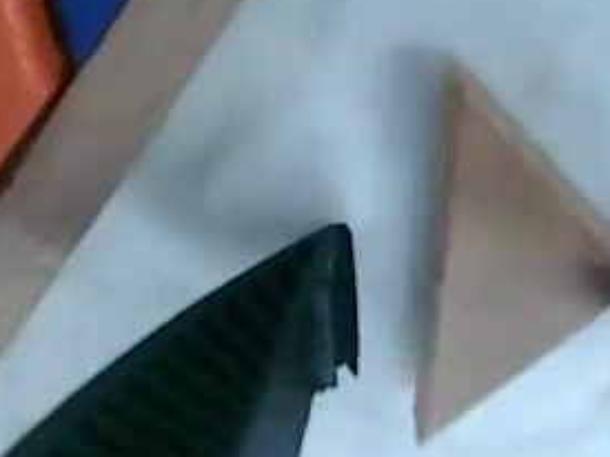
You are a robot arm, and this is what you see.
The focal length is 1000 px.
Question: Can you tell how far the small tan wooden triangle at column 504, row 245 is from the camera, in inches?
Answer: 4.5 inches

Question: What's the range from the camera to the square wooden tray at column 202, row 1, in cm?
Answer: 9.9 centimetres

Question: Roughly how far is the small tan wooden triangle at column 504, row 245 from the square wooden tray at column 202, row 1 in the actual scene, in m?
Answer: 0.044 metres

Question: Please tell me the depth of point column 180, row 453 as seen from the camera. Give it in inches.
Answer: 3.7 inches

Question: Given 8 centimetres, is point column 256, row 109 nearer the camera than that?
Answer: no

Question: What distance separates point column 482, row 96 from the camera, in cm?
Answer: 10.8 centimetres

